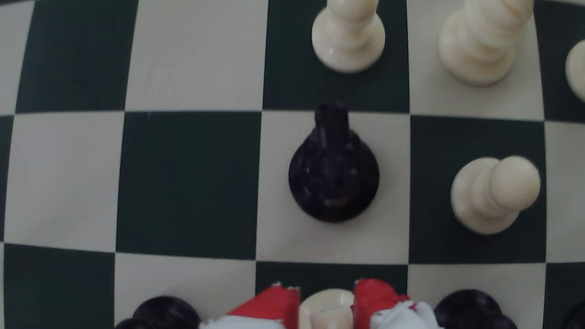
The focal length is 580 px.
- Which object lies further away from the lens, the surface at 440,135 or the surface at 489,328?
- The surface at 440,135
- Can you tell if the surface at 170,128 is more than 10 inches away from the camera?
- No
- depth of the surface at 113,17
- 6.0 inches
- Out of the surface at 517,198 and the surface at 104,81, which one is the farther away?
- The surface at 104,81
- From the camera, how far is the surface at 37,251?
- 5.6 inches
